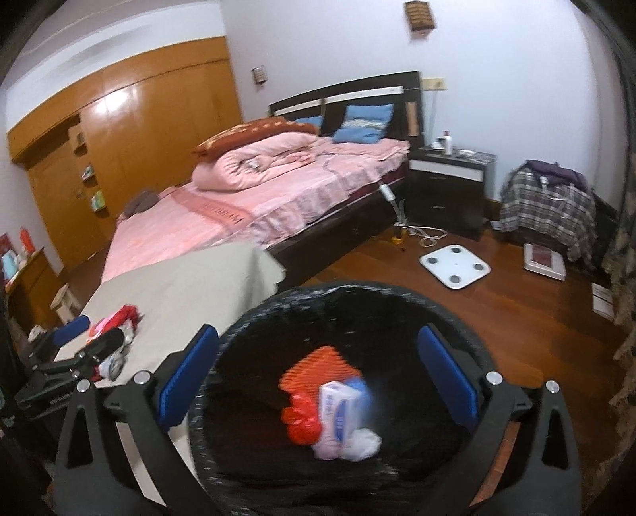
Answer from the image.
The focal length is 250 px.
Distance (the white scale near (455, 266), the spot at (200, 70)) (centimeters)	380.1
closest to lens, the orange packet near (318, 363) or the folded pink blanket near (262, 162)	orange packet
distance from camera to the white scale near (455, 266) (centimeters)	106.5
nearer of the dark nightstand near (449, 186) and the brown wardrobe near (131, 131)	dark nightstand
straight-line distance the brown wardrobe near (131, 131) to the orange packet near (318, 363) (centimeters)	350.2
the big bed near (278, 198) z distance from camera (centimeters)	103.7
depth reading for the spot at (389, 355) (centimeters)	33.5
nearest to cam (the spot at (456, 117)|the spot at (200, 70))	spot at (456, 117)
